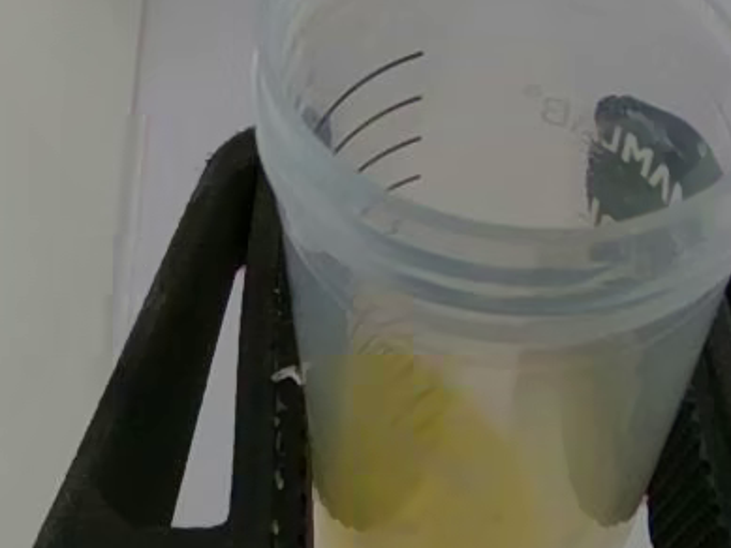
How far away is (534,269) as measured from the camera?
0.08 metres

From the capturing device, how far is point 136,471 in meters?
0.09

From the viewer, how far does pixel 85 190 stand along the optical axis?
0.37 metres

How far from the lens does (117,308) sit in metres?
0.38

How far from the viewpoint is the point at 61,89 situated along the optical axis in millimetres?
354

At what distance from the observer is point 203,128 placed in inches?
14.80

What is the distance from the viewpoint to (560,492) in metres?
0.10
